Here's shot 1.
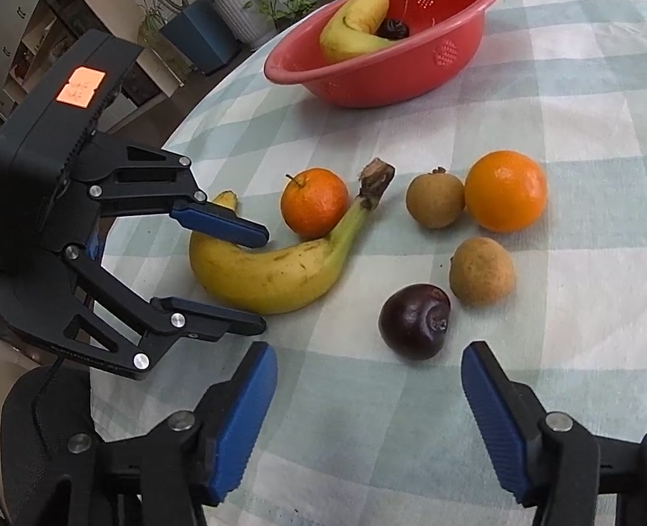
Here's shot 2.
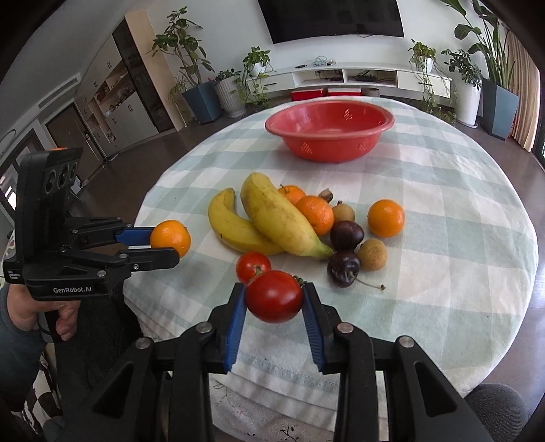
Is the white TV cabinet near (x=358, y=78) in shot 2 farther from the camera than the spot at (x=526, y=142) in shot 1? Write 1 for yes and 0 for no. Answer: 1
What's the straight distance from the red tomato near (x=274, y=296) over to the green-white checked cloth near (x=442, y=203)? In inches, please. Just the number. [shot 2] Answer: 8.8
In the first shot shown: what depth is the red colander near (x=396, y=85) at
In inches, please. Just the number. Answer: 8.6
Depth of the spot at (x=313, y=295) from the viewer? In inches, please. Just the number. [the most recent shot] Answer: 3.9
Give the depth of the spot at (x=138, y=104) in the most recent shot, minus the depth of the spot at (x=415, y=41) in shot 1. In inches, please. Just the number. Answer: 87.9
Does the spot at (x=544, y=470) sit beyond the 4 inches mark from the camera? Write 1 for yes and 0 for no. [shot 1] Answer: 0
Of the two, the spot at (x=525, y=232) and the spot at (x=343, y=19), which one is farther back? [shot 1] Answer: spot at (x=343, y=19)
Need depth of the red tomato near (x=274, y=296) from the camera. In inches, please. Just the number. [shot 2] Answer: 4.1
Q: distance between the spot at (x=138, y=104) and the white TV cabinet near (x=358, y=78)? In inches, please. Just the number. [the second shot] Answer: 128.2
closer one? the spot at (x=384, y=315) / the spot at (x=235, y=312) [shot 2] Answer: spot at (x=235, y=312)
